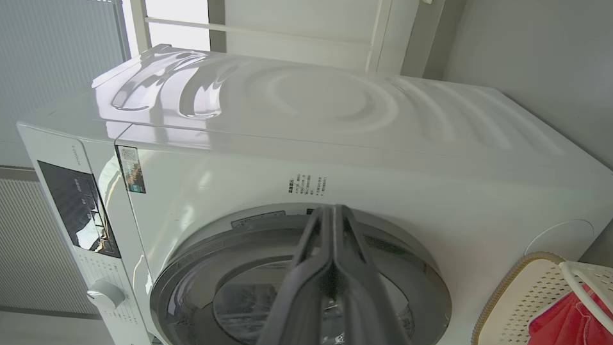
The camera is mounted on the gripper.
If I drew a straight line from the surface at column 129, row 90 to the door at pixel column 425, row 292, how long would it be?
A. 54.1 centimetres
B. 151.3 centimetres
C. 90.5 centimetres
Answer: A. 54.1 centimetres
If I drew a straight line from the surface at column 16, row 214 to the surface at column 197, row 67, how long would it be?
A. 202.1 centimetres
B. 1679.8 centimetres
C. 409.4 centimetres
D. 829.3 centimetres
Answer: A. 202.1 centimetres
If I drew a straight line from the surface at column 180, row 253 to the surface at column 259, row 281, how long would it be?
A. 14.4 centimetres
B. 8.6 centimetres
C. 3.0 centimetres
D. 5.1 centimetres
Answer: A. 14.4 centimetres
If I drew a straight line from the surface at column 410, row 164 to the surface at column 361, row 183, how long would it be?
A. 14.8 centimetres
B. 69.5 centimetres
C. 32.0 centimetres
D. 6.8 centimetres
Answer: D. 6.8 centimetres
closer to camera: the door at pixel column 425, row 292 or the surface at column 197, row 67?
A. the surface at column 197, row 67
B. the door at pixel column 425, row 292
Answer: B. the door at pixel column 425, row 292
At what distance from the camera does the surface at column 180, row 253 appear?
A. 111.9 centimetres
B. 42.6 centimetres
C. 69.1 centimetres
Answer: B. 42.6 centimetres
